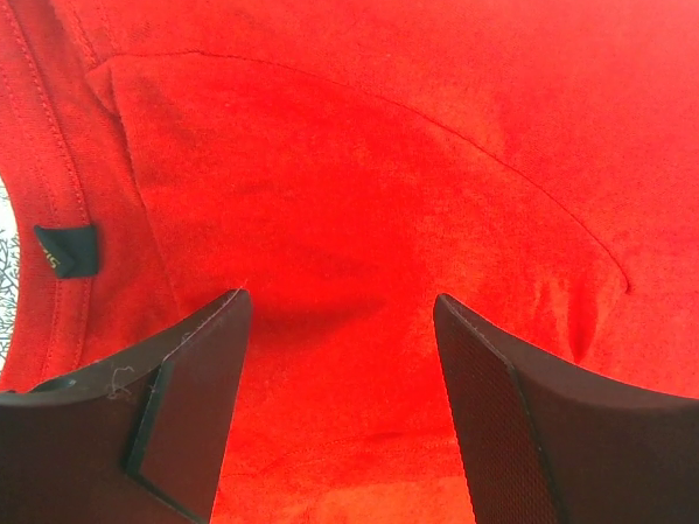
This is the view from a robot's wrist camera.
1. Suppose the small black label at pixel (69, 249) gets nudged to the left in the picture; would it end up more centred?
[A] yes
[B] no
[B]
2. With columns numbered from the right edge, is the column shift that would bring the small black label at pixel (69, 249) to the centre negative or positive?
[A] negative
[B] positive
[A]
